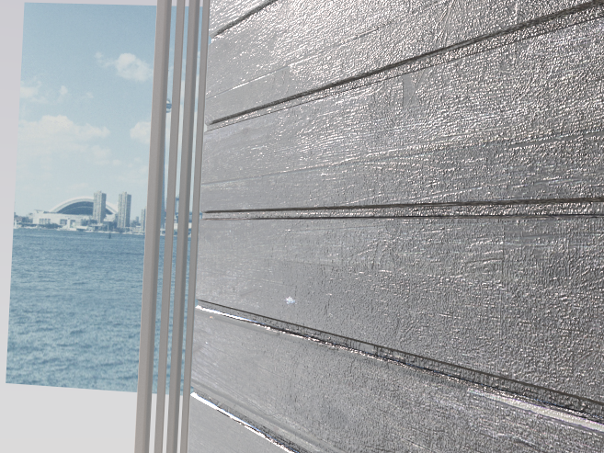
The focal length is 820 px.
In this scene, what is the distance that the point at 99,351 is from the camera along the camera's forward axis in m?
30.7

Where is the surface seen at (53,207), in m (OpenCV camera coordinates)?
(-9.52, -0.74, 30.90)

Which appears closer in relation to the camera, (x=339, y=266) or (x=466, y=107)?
(x=466, y=107)

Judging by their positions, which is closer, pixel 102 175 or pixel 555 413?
pixel 555 413

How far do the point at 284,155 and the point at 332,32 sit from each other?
0.51 ft

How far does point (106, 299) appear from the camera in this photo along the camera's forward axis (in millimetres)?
30719

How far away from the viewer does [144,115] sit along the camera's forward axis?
3080 centimetres

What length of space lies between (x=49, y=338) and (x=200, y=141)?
31001 mm

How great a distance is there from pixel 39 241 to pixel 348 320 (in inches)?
1252

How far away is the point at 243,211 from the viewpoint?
1036mm

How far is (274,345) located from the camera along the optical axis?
923mm

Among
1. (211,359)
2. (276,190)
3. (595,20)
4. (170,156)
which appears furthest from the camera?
(170,156)

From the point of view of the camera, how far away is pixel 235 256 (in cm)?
104

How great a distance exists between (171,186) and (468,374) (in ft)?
3.56

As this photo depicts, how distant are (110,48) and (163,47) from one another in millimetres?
30826

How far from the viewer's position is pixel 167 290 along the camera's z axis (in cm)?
162

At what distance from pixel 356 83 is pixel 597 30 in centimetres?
31

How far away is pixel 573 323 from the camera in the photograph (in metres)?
0.53

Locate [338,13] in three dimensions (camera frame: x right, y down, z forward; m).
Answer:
(0.04, -0.22, 0.83)

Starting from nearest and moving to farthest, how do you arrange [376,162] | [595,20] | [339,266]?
1. [595,20]
2. [376,162]
3. [339,266]

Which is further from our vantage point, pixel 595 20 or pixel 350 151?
pixel 350 151

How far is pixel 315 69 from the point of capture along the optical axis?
869mm

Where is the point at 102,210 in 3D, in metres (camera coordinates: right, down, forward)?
(-7.61, -0.60, 30.80)
